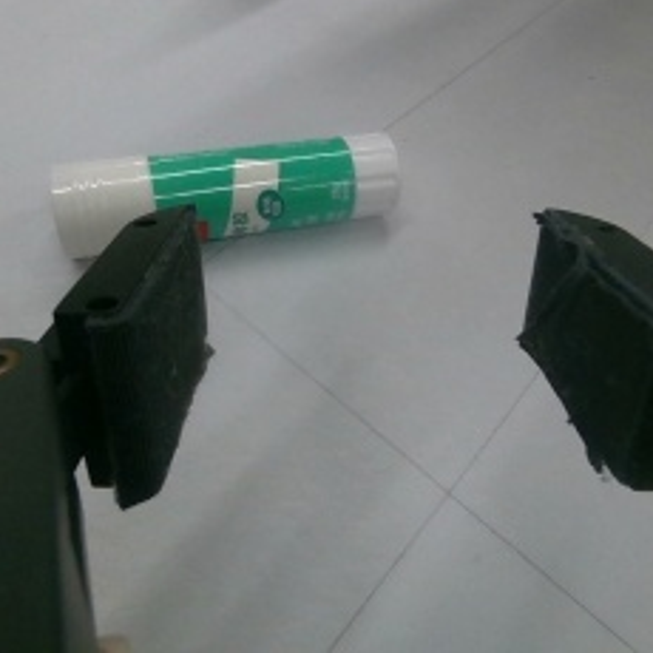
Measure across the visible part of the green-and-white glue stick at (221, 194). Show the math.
Physical size ~ 9.4 cm
Edge pixels: (53, 213), (395, 175)
Size in pixels = sqrt((395 - 53)**2 + (213 - 175)**2) = 344 px
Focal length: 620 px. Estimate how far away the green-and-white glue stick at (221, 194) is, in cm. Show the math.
Depth = focal length * physical size / size in pixels = 620 * 9.4 / 344 = 16.9 cm
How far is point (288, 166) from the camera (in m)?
0.172
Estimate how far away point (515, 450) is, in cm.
16.0
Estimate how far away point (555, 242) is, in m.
0.100
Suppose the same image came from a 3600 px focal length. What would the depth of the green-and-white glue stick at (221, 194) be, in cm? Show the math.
Depth = focal length * physical size / size in pixels = 3600 * 9.4 / 344 = 98.4 cm
